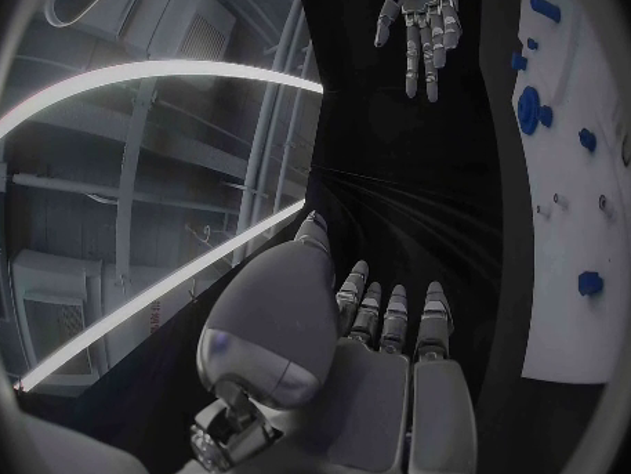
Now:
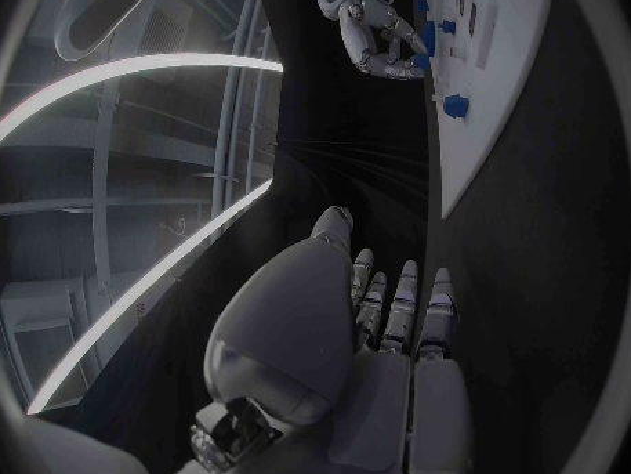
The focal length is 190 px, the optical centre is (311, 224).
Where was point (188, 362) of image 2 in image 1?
[196, 394]
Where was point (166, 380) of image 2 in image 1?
[171, 407]
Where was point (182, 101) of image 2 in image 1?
[219, 109]
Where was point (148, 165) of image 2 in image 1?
[179, 167]
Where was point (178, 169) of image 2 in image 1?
[209, 176]
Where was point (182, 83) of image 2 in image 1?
[220, 91]
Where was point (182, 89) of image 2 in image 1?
[220, 97]
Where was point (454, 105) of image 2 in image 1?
moved
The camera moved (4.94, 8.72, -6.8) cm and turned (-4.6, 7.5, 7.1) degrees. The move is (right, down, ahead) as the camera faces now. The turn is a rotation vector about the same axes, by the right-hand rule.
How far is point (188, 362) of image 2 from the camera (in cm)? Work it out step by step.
Same point in image 1: (196, 394)
Lens distortion: too large to triangulate
Depth: about 57.9 cm
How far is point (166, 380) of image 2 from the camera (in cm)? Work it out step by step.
Same point in image 1: (171, 407)
Lens distortion: too large to triangulate
Depth: about 49.2 cm
